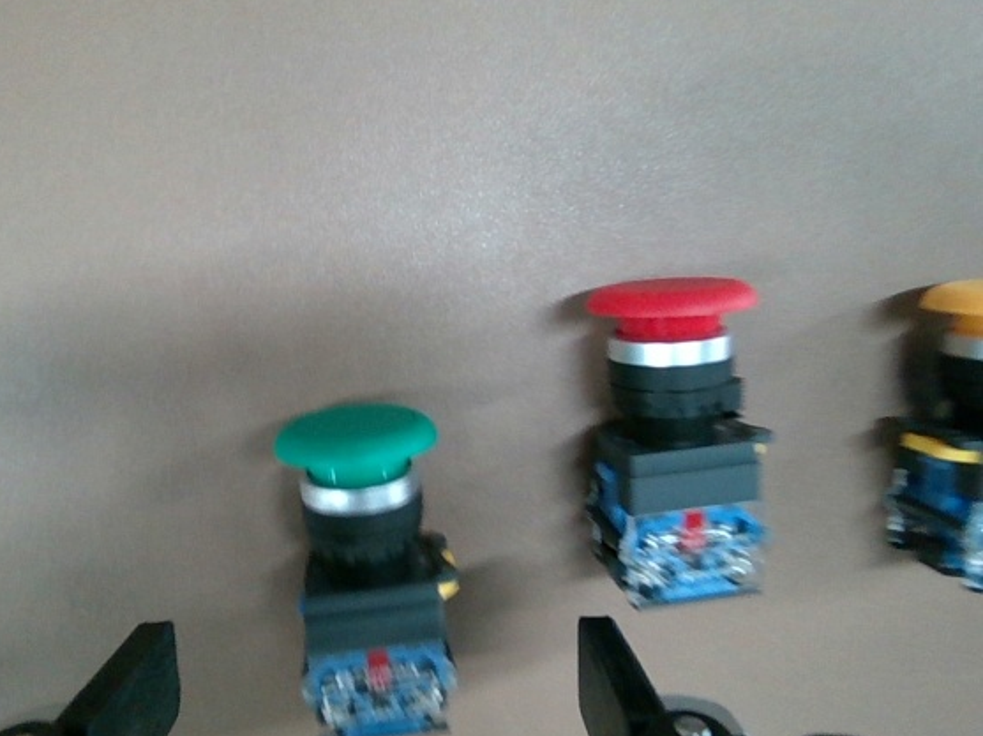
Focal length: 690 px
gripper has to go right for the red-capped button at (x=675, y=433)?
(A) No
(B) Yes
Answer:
B
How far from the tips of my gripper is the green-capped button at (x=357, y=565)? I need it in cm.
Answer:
1.8 cm
